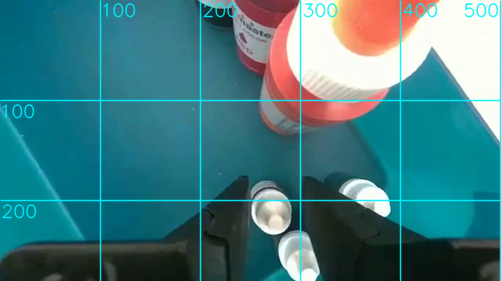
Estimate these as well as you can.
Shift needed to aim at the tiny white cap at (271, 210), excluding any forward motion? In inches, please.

0.1 in to the left, 0.3 in down.

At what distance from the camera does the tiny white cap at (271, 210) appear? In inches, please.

4.2 in.

